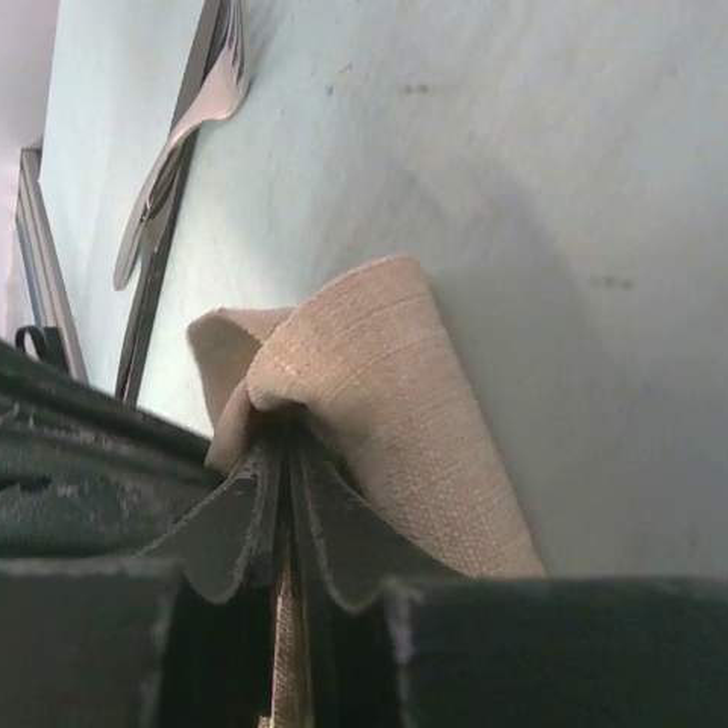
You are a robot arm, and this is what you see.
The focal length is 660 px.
> How much left-right adjustment before the fingers are lined up with the silver fork near (222, 91)? Tell me briefly.
About 20 millimeters to the left, I think.
> Along the gripper's forward direction, how far do the fingertips have left to the silver fork near (222, 91)? Tell me briefly.
116 millimeters along the approach axis.
